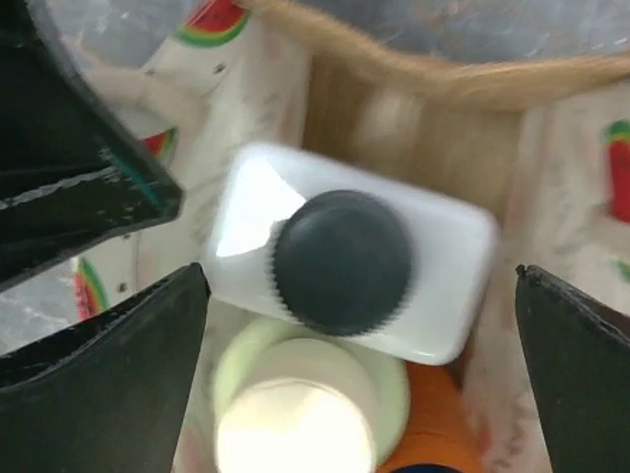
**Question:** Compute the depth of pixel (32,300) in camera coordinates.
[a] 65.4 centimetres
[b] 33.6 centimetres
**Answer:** [b]

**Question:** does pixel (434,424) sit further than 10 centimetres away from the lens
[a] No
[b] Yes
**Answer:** [b]

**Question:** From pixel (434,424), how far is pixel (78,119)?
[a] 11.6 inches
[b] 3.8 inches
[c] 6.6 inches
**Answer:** [c]

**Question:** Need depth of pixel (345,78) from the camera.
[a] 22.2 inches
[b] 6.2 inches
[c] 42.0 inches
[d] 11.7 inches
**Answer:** [d]

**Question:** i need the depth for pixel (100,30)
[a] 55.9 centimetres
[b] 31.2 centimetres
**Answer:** [b]

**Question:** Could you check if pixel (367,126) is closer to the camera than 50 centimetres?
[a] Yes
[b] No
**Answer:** [a]

